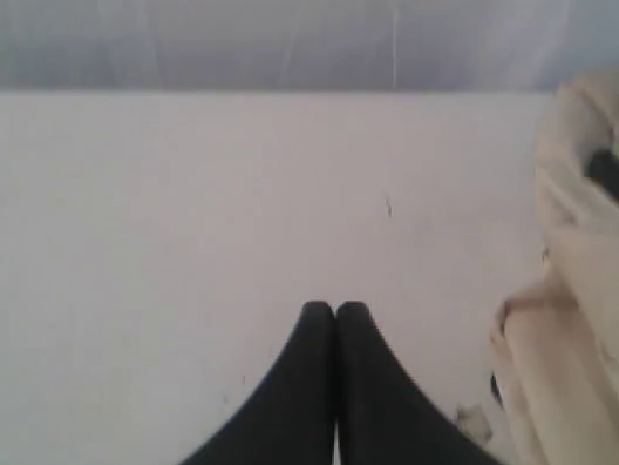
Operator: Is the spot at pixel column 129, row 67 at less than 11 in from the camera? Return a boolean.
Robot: False
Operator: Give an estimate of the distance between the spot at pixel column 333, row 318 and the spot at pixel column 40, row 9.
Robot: 21.9 in
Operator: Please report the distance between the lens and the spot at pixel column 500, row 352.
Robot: 12.1 in
